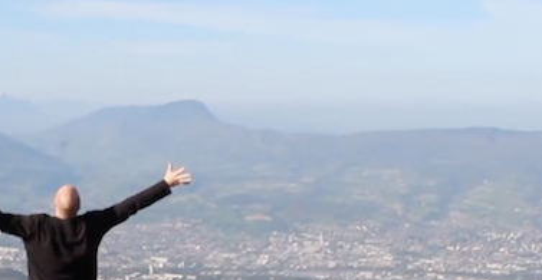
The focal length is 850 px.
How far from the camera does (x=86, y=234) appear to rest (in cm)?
1163

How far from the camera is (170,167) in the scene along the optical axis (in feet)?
42.0

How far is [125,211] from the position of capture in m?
11.9

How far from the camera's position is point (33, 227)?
11515 millimetres

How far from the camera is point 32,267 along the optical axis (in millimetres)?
11591

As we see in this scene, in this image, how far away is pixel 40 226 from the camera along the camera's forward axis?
454 inches
